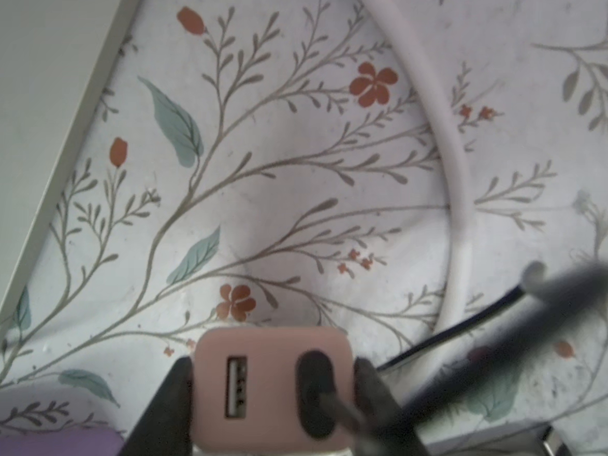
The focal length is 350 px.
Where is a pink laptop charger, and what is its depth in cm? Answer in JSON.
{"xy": [273, 389], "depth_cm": 8.2}
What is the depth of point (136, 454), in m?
0.063
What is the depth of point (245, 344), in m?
0.084
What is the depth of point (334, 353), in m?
0.084
